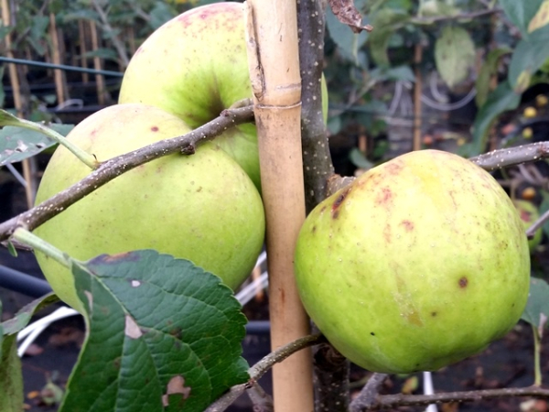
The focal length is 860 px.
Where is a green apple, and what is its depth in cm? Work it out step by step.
Position in the image: (414, 264)
Edges: (304, 302), (522, 225)
Size in the image = √((522 − 304)² + (302 − 225)²) = 231 px
Physical size ≈ 8.2 cm
Distance from the camera = focal length × physical size ÷ size in the image = 860 × 8.2 ÷ 231 = 30.5 cm
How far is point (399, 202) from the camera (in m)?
0.305
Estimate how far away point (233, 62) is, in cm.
34.4
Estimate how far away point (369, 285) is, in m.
0.303
